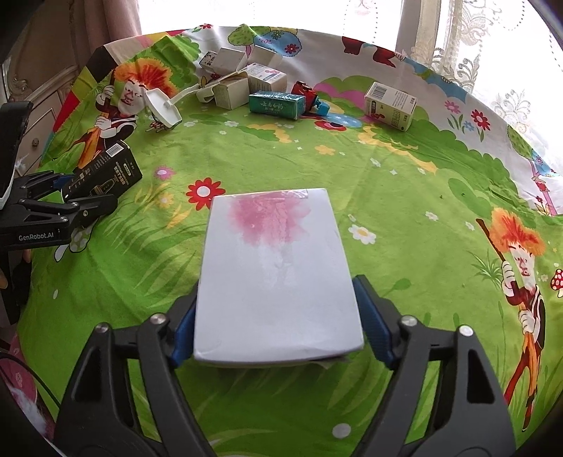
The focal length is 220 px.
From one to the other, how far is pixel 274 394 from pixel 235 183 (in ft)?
0.512

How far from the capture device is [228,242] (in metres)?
0.100

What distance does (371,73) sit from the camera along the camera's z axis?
0.927ft

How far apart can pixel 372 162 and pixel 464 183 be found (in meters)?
0.130

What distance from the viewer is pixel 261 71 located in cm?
27.6

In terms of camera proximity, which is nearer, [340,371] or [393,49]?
[340,371]

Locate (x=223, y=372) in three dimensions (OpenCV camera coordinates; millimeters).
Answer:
(-32, 80, 88)

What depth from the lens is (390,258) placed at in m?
0.133

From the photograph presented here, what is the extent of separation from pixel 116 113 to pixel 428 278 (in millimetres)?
450

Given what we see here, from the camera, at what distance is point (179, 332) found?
0.066 meters

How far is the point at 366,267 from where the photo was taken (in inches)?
5.08

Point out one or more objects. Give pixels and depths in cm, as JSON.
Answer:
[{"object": "white handled lid", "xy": [163, 107], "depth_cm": 23.6}, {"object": "green box", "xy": [276, 103], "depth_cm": 24.8}, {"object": "pink stain", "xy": [269, 218], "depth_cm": 10.9}, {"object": "cartoon tablecloth", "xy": [316, 168], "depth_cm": 19.1}, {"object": "red toy", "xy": [304, 91], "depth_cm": 26.0}, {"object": "lone carton", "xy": [390, 105], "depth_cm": 23.3}]

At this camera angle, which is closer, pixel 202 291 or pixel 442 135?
pixel 202 291

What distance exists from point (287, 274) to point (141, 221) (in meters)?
0.133

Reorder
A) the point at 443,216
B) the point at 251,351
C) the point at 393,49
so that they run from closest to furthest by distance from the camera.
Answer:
1. the point at 251,351
2. the point at 443,216
3. the point at 393,49

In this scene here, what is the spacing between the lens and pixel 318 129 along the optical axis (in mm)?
242

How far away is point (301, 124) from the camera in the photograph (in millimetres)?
249

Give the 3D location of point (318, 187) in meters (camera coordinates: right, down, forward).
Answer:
(0.028, -0.026, 0.175)
